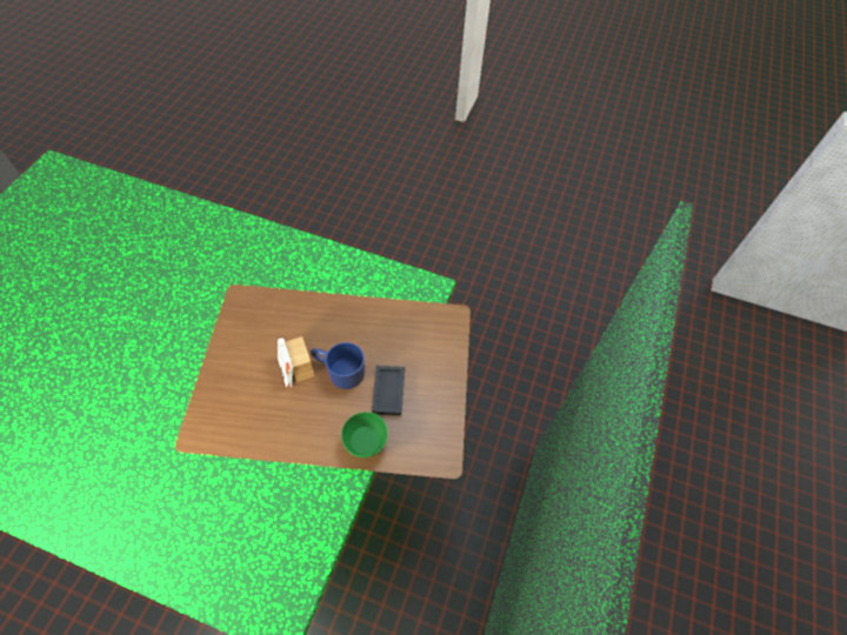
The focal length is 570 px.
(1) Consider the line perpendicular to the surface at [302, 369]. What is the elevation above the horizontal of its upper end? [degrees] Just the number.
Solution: 1
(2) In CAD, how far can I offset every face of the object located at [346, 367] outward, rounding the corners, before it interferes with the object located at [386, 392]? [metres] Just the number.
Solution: 0.022
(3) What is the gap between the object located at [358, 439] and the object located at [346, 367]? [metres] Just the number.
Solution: 0.071
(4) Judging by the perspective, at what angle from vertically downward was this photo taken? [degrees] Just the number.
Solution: 32
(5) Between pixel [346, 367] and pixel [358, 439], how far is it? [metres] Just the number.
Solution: 0.160
